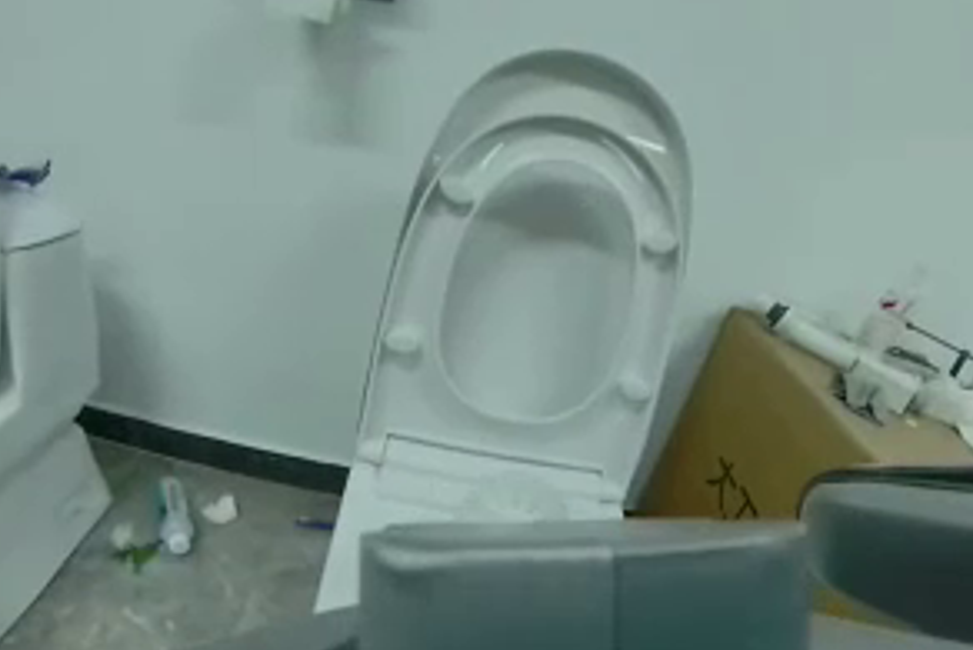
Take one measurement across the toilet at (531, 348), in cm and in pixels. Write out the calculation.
Physical span ≈ 36.4 cm
Opposite edges: (380, 316), (660, 377)
Apparent span = √((660 − 380)² + (377 − 316)²) = 287 px
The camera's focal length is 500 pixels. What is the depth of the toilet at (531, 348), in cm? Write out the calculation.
Distance from the camera = focal length × physical span ÷ apparent span = 500 × 36.4 ÷ 287 = 63.4 cm
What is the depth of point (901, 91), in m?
0.77
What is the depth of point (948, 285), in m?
0.95
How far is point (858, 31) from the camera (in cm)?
72.4
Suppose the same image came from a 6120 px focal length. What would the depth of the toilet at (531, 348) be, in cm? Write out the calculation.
Distance from the camera = focal length × physical span ÷ apparent span = 6120 × 36.4 ÷ 287 = 776.2 cm
